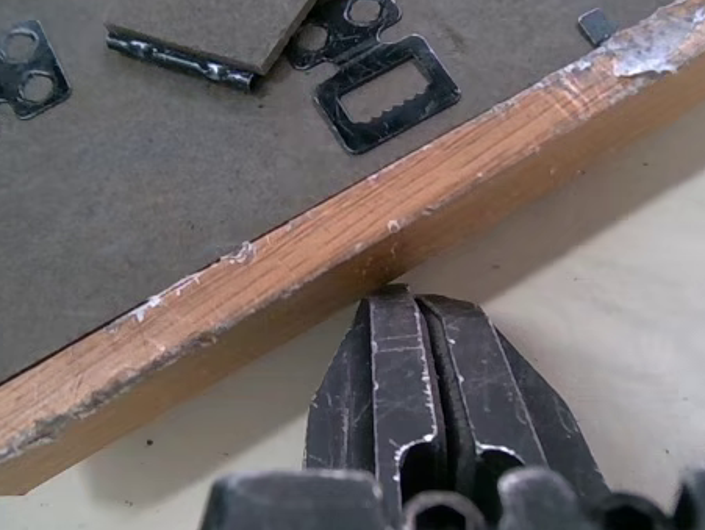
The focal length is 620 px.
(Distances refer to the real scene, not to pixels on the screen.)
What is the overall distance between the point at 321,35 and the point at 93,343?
0.064m

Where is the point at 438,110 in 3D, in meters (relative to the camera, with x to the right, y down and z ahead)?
(0.014, -0.025, 0.100)

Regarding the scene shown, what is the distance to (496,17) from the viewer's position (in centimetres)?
10.4

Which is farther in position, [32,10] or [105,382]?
[32,10]

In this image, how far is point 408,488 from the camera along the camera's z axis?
62 mm

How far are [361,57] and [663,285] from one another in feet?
0.223

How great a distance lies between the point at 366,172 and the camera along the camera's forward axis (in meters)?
0.098

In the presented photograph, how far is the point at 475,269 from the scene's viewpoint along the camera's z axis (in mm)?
116

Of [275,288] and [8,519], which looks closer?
[275,288]

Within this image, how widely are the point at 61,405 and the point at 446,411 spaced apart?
0.057 meters

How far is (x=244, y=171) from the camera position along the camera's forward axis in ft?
0.337

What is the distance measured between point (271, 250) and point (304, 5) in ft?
0.149

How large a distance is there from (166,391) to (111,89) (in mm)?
55

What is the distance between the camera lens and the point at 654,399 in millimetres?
104

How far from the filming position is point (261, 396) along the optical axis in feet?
0.376

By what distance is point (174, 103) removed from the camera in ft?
0.361

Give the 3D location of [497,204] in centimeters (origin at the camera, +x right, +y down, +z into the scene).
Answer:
(2.4, -1.0, 10.3)

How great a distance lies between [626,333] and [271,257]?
0.213 ft

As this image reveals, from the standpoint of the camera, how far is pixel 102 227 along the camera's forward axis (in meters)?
0.103

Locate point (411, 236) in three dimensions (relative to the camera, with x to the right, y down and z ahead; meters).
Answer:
(0.009, -0.004, 0.097)
